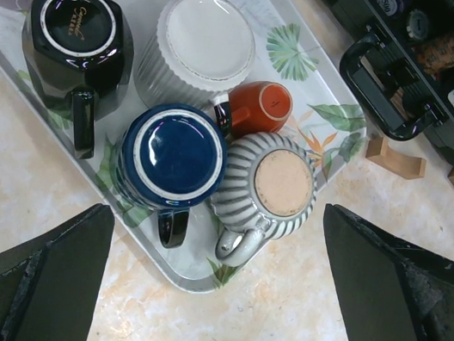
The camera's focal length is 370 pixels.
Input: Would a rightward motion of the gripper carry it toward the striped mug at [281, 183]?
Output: Yes
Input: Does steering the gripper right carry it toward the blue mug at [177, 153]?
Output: No
